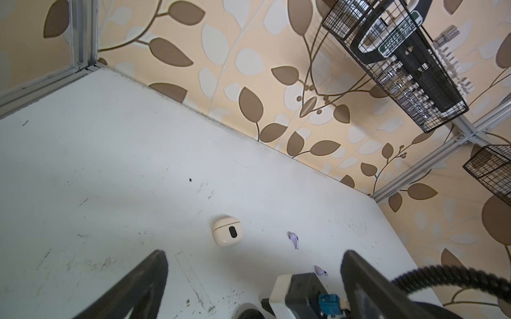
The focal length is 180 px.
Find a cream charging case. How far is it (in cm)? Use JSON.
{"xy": [227, 230], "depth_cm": 30.2}
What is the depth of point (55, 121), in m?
0.293
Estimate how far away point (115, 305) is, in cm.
6.1
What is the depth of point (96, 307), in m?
0.060
